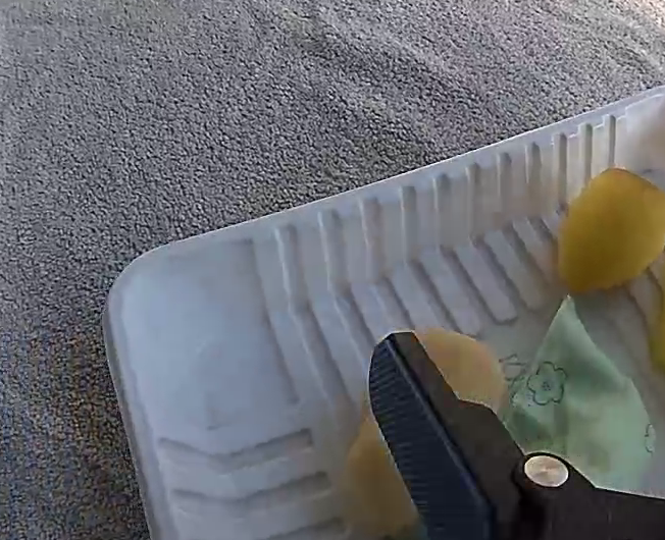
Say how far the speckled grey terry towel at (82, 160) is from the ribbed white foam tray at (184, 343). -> about 116 mm
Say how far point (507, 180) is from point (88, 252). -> about 167 mm
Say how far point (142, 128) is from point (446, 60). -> about 158 mm
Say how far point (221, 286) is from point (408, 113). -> about 131 mm
